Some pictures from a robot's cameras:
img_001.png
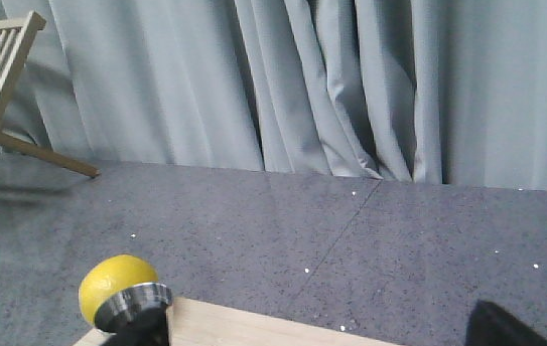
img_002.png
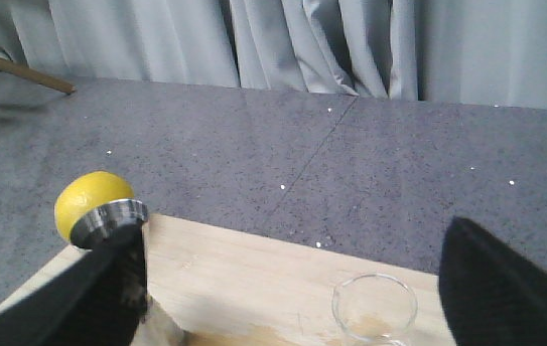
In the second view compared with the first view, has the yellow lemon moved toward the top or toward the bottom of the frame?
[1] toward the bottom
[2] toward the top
2

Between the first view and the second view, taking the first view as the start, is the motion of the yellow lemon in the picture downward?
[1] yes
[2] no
2

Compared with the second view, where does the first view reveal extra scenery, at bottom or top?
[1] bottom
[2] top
2

